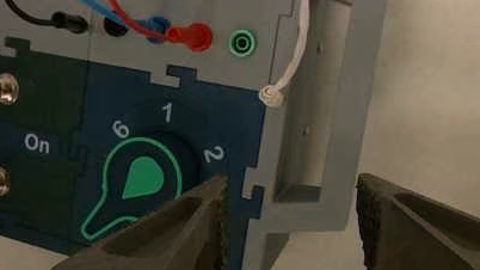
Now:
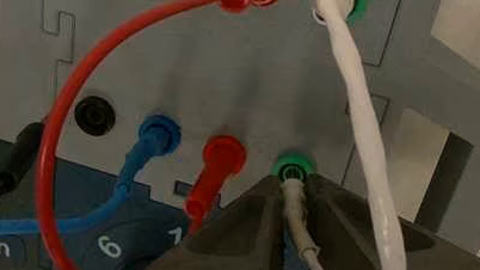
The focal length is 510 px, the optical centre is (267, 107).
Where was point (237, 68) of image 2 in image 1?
out of view
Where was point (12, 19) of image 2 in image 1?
out of view
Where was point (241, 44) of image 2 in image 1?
out of view
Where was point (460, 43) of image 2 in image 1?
hidden
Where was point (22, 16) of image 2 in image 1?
out of view
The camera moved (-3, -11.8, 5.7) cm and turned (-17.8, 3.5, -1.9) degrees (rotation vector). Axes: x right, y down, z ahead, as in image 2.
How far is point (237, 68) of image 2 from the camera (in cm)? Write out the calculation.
Match in image 1: out of view, so can't triangulate
Depth ~ 14.5 cm
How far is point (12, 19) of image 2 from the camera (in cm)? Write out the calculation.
Match in image 1: out of view, so can't triangulate
Depth ~ 15.5 cm
